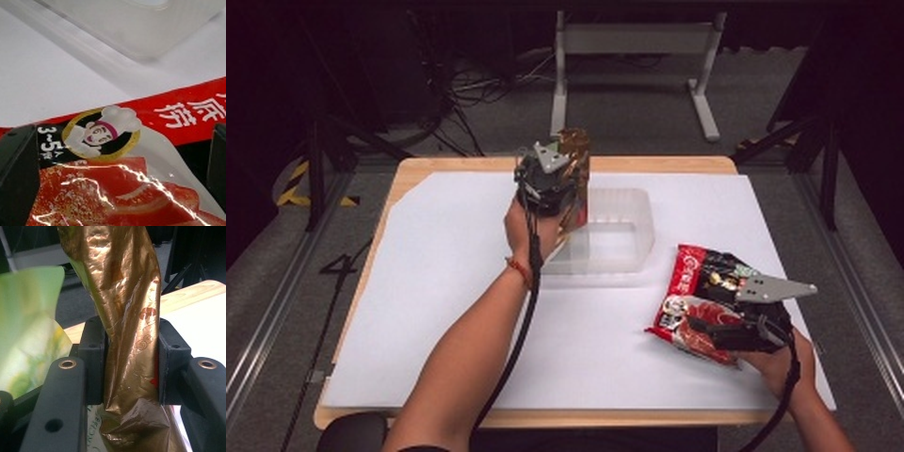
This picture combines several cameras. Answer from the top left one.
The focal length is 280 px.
Depth reading at the red food packet @ (216, 105) in millimetres?

160 mm

Do you think pixel (159, 168) or pixel (115, 79) is closer to the camera?

pixel (159, 168)

How do pixel (78, 185) and pixel (78, 83) compare, which is closer to the camera?

pixel (78, 185)

what depth is pixel (77, 217) at
Measure in millimetres.

109 mm

Given pixel (82, 168) and pixel (25, 91), return the one farther from the camera.

pixel (25, 91)

